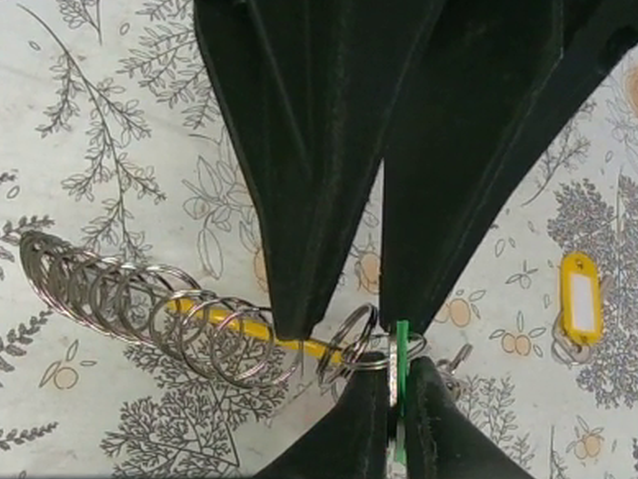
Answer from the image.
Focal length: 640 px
Q: distance from camera to the yellow-tagged key @ (583, 297)?
A: 30.5 cm.
Q: Q: distance between pixel (407, 278) and the yellow-tagged key @ (583, 297)?
A: 19.4 cm.
Q: Which one is farther, camera-wise: pixel (225, 81) or pixel (628, 461)?
A: Pixel (628, 461).
Q: Depth check: is pixel (620, 268) in front of pixel (499, 63) from the camera's point of view? True or false?
A: False.
Q: Checking: how far is pixel (628, 461) from pixel (499, 63)?
A: 24.9 cm.
